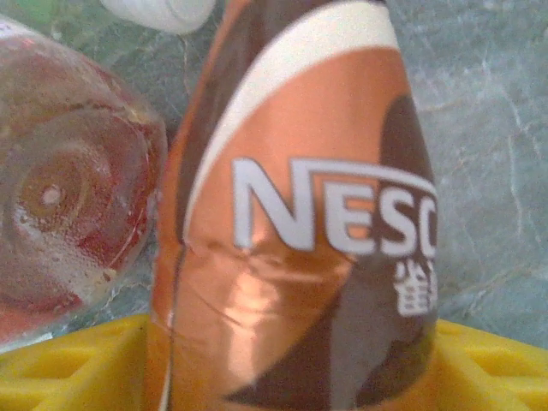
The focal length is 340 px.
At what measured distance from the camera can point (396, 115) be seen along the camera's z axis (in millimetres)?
63

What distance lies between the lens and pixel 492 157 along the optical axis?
0.300ft

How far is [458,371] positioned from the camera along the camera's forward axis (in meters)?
0.062

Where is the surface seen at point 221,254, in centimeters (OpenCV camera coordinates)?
(-0.9, 0.8, 5.4)

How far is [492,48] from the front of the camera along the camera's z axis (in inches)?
3.56

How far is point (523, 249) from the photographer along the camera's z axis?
0.091m

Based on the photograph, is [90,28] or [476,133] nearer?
[476,133]

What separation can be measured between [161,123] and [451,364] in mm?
97

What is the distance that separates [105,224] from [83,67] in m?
0.040

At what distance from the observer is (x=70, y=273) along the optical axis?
0.270 ft

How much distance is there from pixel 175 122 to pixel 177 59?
20 mm

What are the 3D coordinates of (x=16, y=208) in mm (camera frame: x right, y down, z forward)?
(-50, 1, 64)

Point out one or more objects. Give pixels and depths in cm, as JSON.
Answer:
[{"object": "orange-brown bottle", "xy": [291, 223], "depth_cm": 5.3}]

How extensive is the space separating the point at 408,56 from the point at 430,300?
2.72 inches

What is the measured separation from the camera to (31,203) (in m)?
0.067

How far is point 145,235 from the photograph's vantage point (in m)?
0.110

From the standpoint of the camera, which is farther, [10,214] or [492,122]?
[492,122]

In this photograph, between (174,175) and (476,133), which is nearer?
(174,175)
